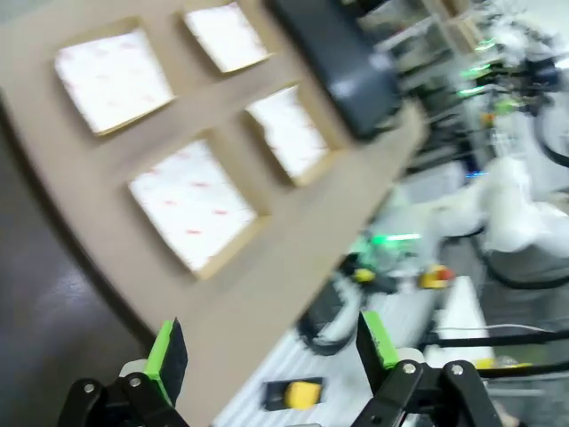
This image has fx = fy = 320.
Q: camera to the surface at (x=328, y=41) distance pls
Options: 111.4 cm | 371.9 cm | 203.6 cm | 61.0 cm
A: 61.0 cm
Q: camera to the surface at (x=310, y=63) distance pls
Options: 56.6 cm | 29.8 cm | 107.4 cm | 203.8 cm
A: 56.6 cm
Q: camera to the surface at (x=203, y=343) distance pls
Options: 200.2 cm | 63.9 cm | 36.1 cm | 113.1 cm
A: 36.1 cm
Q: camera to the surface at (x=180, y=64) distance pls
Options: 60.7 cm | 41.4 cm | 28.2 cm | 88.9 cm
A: 41.4 cm
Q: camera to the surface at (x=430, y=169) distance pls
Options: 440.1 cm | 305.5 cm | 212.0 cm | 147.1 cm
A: 212.0 cm
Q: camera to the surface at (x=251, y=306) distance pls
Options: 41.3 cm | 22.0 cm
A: 41.3 cm
